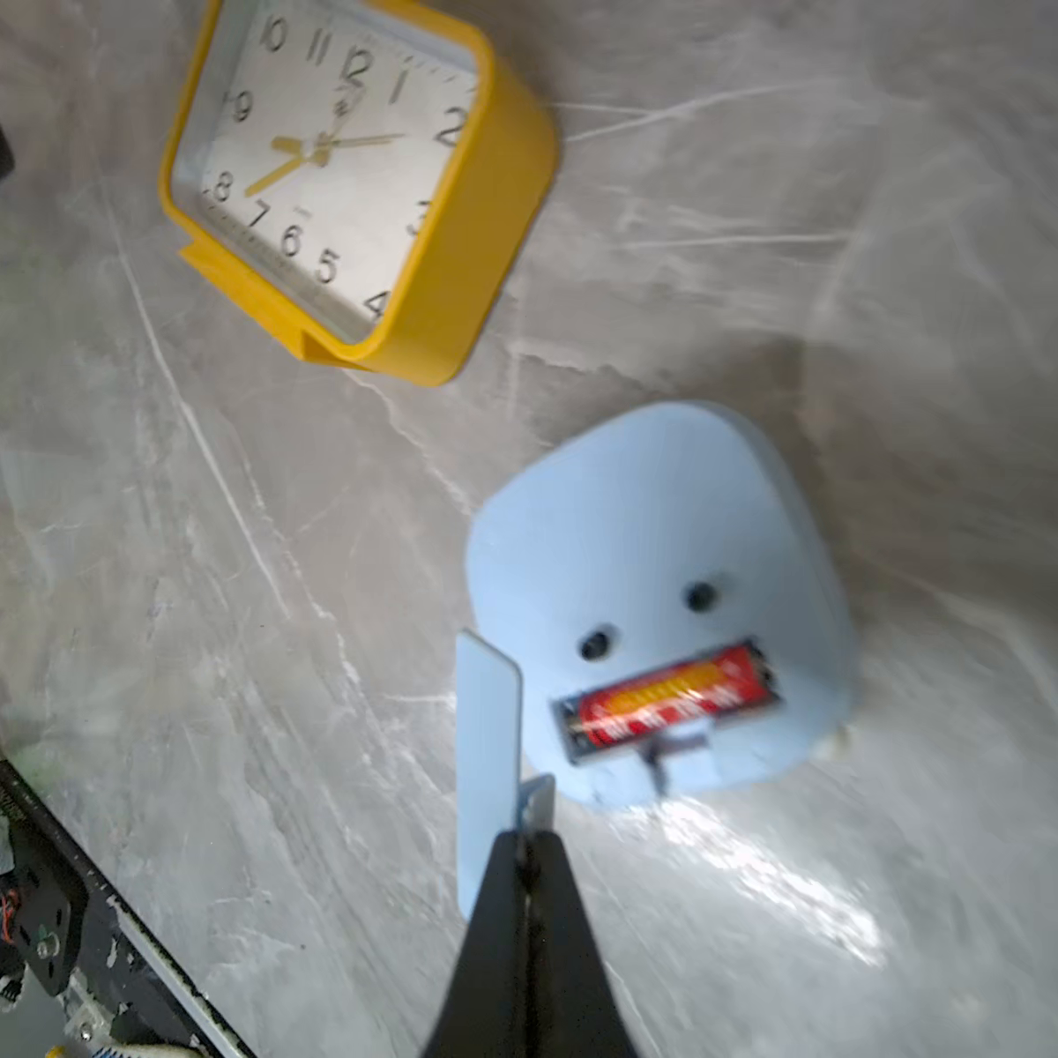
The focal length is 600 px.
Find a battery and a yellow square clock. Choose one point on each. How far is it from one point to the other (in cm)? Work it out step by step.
Battery: at (716, 685), depth ≈ 14.2 cm
Yellow square clock: at (358, 170), depth ≈ 20.7 cm
Offset in the image plane ≈ 18.3 cm
Depth offset = 20.7 − 14.2 = 6.5 cm
Distance = √(offset in the image plane² + depth offset²) = √(18.3² + 6.5²) = 19.4 cm
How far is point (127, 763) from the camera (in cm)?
33.8
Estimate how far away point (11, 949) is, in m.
0.389
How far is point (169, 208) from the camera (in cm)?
23.8
